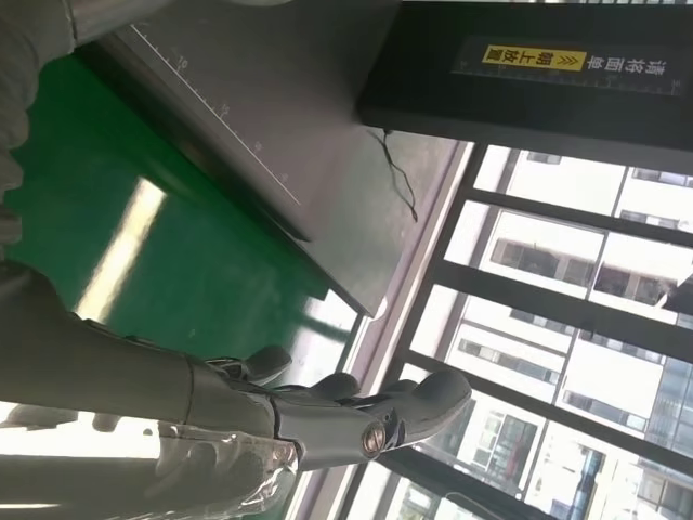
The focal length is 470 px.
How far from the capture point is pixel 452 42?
1.647 feet

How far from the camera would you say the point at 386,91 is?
508mm

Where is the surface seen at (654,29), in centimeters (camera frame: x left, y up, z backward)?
(-27.9, 20.9, -42.4)

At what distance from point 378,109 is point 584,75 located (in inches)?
7.87

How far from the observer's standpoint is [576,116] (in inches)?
16.69

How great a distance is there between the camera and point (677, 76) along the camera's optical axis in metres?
0.401

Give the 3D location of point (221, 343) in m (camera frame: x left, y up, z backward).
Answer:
(0.140, -0.094, -0.520)

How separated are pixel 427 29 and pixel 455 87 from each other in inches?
3.57

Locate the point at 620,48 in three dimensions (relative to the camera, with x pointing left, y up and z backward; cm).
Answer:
(-25.3, 19.5, -43.1)

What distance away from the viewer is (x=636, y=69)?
1.370 feet

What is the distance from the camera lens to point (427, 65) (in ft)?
1.647

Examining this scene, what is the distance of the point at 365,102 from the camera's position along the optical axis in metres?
0.513

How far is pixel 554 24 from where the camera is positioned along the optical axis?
0.466m

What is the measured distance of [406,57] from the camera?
516 millimetres

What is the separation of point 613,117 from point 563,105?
0.143ft
